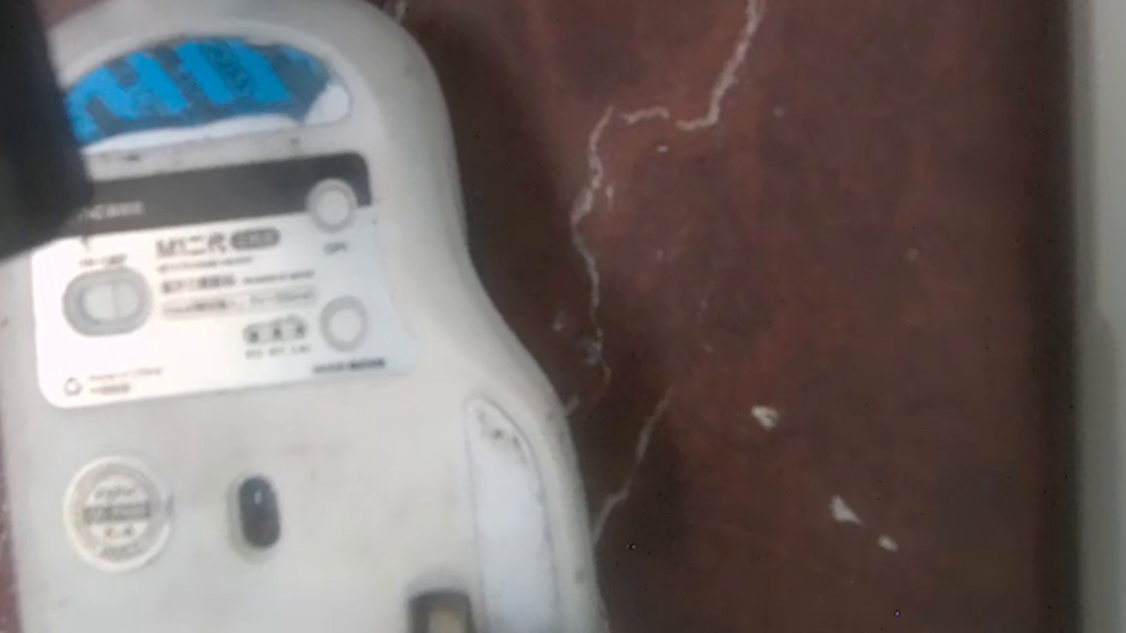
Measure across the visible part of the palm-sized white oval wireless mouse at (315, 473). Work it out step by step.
True size ≈ 6.1 cm
Opposite edges: (11, 512), (567, 441)
Apparent size = √((567 − 11)² + (512 − 441)²) = 561 px
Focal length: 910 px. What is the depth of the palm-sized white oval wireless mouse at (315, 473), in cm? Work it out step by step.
Depth = focal length × true size ÷ apparent size = 910 × 6.1 ÷ 561 = 9.9 cm
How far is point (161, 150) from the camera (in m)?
0.099
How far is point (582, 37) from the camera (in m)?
0.120
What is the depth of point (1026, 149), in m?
0.111
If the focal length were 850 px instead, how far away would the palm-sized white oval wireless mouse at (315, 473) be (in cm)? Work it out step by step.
Depth = focal length × true size ÷ apparent size = 850 × 6.1 ÷ 561 = 9.2 cm
